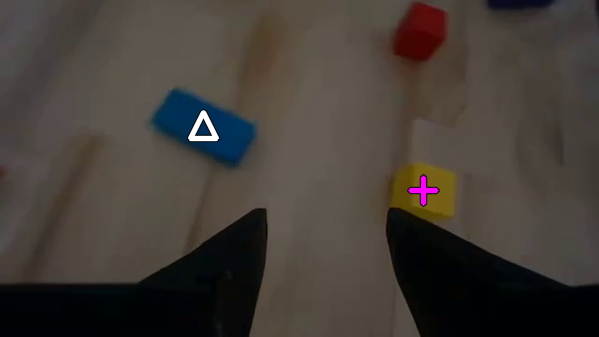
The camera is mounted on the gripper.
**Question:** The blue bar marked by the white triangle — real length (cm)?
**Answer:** approximately 6.3 centimetres

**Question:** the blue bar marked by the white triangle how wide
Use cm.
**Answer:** approximately 3.2 centimetres

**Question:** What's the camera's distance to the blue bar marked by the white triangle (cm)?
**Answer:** approximately 19.4 centimetres

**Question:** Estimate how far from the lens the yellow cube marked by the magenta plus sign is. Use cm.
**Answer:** approximately 19.1 centimetres

